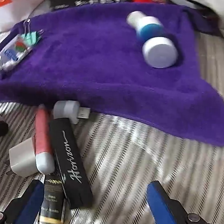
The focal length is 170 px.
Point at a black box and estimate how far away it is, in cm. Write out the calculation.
Position in the image: (71, 163)
Edge pixels: (57, 167), (82, 160)
Apparent size = sqrt((82 - 57)^2 + (167 - 160)^2) = 26 px
Actual size ≈ 2.1 cm
Depth = focal length * actual size / apparent size = 170 * 2.1 / 26 = 13.7 cm
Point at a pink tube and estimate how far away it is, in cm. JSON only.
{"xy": [43, 140], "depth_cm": 14.4}
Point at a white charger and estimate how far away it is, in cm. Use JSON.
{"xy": [22, 158], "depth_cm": 14.0}
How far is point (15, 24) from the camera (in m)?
0.29
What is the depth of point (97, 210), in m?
0.13
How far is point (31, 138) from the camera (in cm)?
14.7
